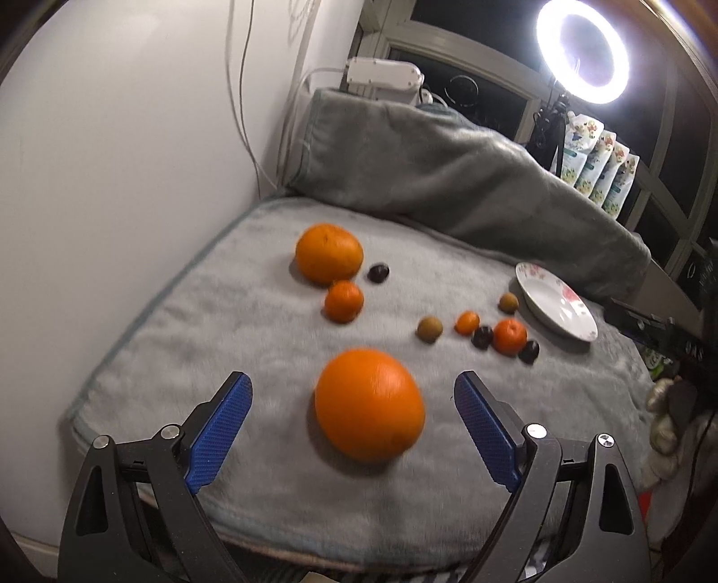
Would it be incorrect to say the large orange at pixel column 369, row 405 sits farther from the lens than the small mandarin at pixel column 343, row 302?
yes
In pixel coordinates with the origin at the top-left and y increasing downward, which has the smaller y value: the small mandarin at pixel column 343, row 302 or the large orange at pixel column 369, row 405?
the small mandarin
